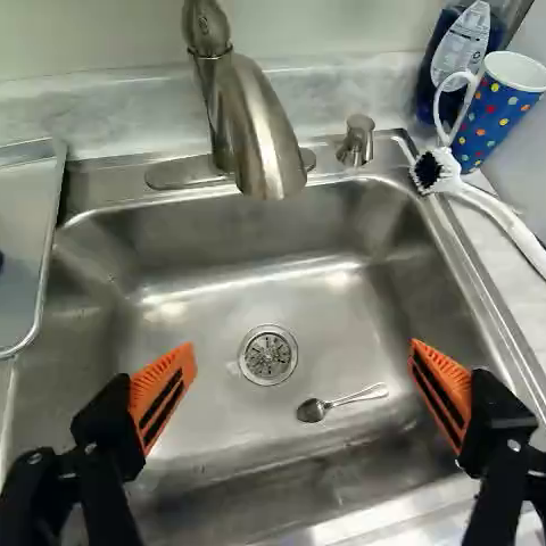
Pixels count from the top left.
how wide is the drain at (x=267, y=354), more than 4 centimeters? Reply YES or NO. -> YES
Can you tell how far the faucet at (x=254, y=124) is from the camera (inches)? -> 7.0 inches
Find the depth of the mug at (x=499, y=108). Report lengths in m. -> 0.340 meters
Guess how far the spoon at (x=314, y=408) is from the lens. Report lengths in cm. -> 47.6 centimeters
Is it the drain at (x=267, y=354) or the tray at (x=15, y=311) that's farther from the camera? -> the drain
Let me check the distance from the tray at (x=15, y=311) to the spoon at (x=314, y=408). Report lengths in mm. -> 430 millimeters
